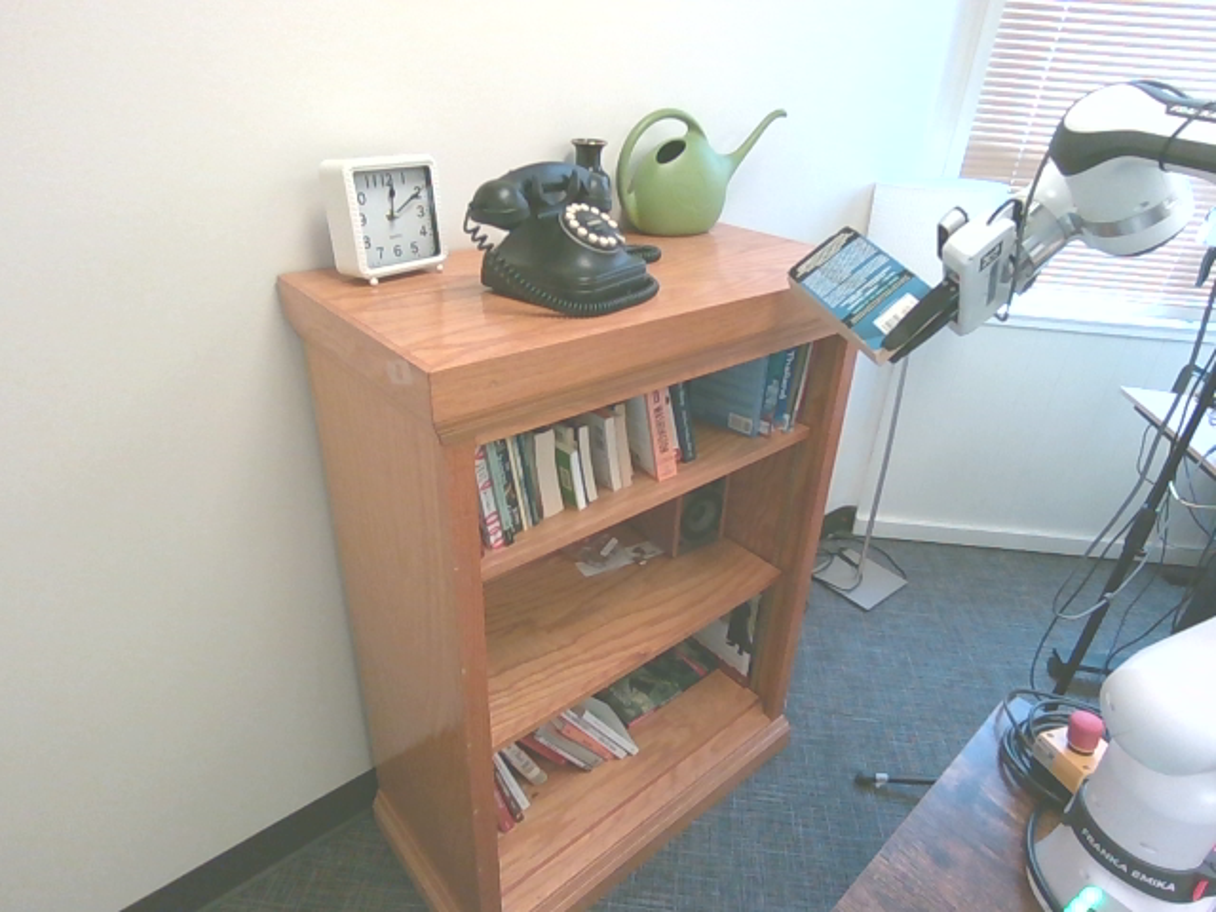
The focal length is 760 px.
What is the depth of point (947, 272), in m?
0.893
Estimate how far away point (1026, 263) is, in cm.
88.6
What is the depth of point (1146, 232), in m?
0.796
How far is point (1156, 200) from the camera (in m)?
0.774
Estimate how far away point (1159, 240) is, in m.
0.802
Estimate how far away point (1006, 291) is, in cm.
94.3
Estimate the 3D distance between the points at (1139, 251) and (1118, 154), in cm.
13.1
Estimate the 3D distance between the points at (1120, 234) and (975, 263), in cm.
14.1
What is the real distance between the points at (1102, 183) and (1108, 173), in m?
0.013
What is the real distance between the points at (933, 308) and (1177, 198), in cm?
24.8
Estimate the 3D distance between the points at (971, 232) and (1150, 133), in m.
0.171
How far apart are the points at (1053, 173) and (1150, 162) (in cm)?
15.9
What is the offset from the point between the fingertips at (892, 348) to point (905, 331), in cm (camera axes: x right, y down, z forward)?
0.8, -1.8, -2.0
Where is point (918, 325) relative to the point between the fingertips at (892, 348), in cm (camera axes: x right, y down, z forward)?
2.1, -2.3, -2.7
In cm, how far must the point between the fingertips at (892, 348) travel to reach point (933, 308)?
6.5
